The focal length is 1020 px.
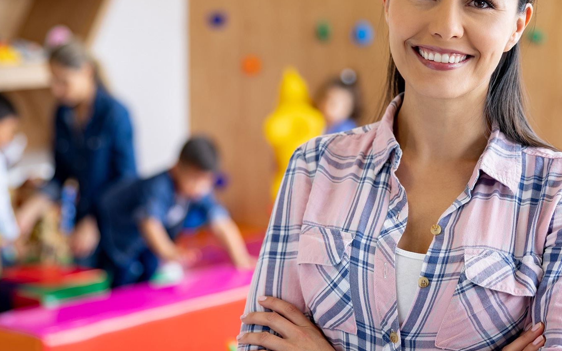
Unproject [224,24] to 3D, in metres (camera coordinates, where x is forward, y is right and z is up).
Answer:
(5.70, -0.32, 0.85)

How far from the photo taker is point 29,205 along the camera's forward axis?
13.4 feet

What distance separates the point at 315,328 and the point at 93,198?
9.46 feet

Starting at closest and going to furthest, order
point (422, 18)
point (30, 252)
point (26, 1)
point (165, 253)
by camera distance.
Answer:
point (422, 18) < point (165, 253) < point (30, 252) < point (26, 1)

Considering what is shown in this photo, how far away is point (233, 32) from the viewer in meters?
5.67

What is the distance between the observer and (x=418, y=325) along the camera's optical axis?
1.21 metres

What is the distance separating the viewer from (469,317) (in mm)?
1201

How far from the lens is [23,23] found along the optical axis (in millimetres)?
5310

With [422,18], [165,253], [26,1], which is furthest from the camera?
[26,1]

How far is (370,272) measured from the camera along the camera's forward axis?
1.25m

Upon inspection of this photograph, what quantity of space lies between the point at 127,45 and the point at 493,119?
14.8ft

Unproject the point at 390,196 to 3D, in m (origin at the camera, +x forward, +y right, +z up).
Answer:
(1.28, 0.14, -0.03)

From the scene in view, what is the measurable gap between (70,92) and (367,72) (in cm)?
175

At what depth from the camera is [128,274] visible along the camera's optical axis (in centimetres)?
373

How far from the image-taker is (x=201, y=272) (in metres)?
3.87

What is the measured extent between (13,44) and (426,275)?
13.8ft

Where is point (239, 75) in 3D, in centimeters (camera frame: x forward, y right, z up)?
(569, -23, 56)

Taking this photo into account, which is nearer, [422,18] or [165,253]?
[422,18]

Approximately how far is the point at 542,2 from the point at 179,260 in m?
2.00

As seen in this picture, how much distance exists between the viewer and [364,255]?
125 centimetres

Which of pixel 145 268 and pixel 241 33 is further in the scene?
pixel 241 33

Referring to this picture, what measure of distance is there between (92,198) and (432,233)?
2.96 m

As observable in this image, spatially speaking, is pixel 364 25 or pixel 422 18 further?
pixel 364 25
